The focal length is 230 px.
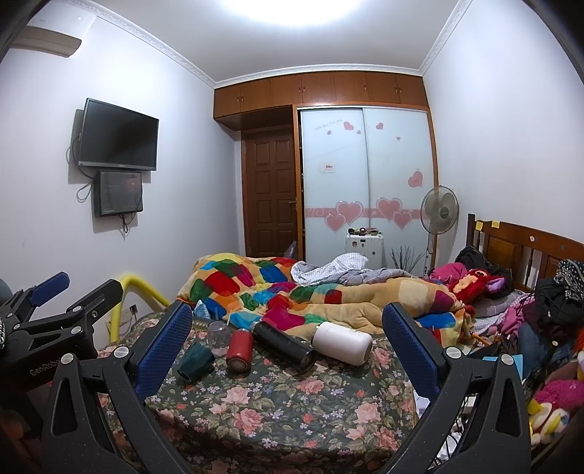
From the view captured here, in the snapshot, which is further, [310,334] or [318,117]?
[318,117]

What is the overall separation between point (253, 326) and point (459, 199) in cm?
202.0

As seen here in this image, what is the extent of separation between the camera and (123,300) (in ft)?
4.13

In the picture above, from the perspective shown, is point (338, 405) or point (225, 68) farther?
point (225, 68)

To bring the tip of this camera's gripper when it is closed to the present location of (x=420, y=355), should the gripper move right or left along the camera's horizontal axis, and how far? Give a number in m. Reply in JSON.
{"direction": "right", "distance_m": 0.055}

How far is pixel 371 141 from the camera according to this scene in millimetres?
2109

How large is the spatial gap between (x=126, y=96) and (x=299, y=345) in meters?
1.88

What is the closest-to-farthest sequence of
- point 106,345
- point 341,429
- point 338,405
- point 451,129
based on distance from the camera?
point 341,429
point 338,405
point 106,345
point 451,129

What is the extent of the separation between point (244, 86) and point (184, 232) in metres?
1.90

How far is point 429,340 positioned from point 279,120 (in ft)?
10.02

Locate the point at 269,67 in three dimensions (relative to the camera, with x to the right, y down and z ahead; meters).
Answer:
(-0.171, -2.009, 2.041)

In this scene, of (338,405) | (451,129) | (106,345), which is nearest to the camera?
(338,405)

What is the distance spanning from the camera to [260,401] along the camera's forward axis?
0.38 m

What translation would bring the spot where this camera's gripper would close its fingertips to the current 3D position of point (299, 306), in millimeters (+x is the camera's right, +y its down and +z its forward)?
(66, 253, 842)

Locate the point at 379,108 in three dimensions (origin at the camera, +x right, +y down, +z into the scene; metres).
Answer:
(1.041, -1.450, 2.005)

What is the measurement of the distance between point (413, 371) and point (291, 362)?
45.8 cm

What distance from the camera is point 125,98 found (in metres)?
1.08

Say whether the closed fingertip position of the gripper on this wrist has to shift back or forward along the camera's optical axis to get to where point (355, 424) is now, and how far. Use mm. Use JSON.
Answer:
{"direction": "forward", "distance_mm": 173}

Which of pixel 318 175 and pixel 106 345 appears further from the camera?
pixel 318 175

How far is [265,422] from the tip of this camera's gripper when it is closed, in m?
0.37

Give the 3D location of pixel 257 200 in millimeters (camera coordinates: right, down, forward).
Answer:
(-384, -578, 3150)

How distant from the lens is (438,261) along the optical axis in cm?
201.5

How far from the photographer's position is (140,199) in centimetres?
136.2

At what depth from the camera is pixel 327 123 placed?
2192 mm

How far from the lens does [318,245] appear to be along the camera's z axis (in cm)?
245.1

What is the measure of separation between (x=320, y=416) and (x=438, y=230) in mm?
1867

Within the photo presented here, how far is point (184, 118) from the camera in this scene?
1.87 meters
